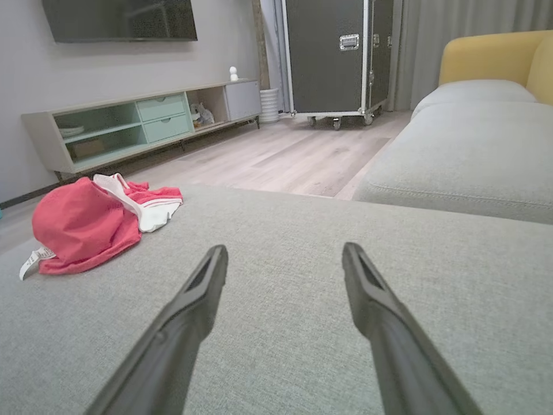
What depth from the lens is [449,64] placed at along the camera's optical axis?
2341 mm

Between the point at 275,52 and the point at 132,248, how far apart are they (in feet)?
12.85

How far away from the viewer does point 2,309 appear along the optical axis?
11.95 inches

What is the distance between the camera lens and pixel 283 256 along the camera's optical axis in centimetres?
30.8

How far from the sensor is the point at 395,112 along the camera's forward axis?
10.518ft

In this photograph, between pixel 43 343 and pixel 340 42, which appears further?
pixel 340 42

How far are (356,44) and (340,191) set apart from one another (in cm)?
156.4

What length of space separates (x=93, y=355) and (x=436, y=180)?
601 mm

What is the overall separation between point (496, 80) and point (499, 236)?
2.26 metres

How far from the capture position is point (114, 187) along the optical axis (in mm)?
398

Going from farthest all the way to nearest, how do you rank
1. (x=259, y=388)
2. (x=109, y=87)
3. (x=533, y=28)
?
(x=533, y=28) → (x=109, y=87) → (x=259, y=388)

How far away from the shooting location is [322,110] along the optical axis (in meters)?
2.71

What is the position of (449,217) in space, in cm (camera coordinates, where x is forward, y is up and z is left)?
(36.5, -1.2, -22.6)

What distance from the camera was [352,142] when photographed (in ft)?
7.44

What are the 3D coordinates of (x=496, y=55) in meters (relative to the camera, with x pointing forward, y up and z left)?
(2.116, 1.138, -1.637)

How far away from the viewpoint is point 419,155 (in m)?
0.66

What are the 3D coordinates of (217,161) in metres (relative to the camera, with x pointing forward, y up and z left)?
(2.189, 0.347, 0.445)

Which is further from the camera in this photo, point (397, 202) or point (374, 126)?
point (374, 126)

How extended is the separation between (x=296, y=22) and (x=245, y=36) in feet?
3.37

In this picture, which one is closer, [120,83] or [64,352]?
[64,352]

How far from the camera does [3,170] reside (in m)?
1.75

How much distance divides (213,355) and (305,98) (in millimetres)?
2794

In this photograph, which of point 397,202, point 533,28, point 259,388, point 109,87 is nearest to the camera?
point 259,388
